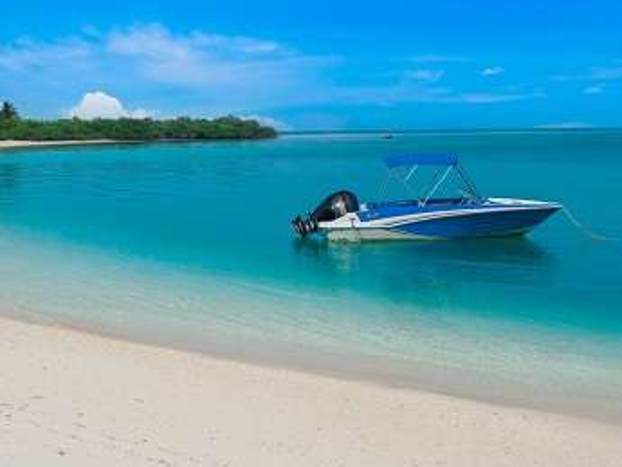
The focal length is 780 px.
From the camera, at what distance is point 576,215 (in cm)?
3122

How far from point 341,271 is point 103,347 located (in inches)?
364

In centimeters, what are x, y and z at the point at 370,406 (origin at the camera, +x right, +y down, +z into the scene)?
(58, 171, 765)

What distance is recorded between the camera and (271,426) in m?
6.80

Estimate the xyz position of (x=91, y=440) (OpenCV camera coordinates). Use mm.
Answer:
(-1772, 1672, 6057)

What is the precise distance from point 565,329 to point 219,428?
24.6 ft

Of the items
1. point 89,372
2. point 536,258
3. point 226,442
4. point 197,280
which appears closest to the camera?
point 226,442

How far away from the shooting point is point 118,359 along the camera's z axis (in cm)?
885

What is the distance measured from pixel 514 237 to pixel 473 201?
175 cm

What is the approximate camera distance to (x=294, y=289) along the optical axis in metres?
15.3

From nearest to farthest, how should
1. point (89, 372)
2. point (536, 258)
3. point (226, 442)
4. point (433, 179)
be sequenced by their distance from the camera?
point (226, 442) → point (89, 372) → point (536, 258) → point (433, 179)

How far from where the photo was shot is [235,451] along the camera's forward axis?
6100mm

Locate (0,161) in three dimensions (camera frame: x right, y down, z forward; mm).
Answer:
(-29112, -6788, 70923)

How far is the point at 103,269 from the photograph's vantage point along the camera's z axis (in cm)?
1682

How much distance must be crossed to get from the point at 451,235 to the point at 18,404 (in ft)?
56.5

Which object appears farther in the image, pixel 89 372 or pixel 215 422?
pixel 89 372

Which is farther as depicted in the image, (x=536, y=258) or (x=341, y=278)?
(x=536, y=258)

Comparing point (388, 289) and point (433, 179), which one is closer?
point (388, 289)

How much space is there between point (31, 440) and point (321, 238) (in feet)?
58.9

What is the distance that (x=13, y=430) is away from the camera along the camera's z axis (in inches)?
242

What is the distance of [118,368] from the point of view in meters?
8.40

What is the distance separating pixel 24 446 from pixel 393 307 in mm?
9015

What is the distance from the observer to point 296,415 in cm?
718
